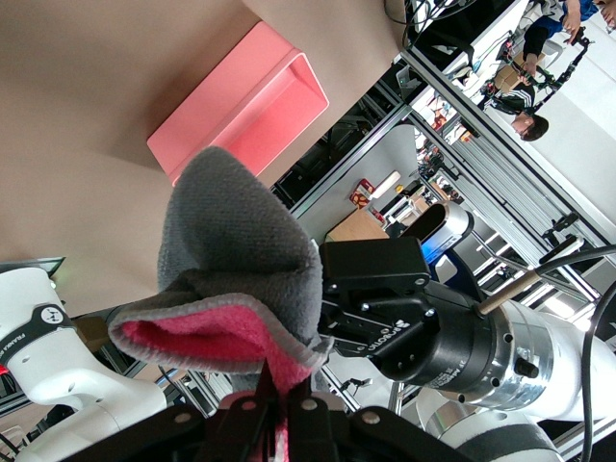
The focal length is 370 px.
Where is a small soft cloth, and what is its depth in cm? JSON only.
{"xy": [236, 305], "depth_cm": 12.3}
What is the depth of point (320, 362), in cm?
12.7
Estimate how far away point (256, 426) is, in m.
0.10
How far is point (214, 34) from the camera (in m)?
0.59
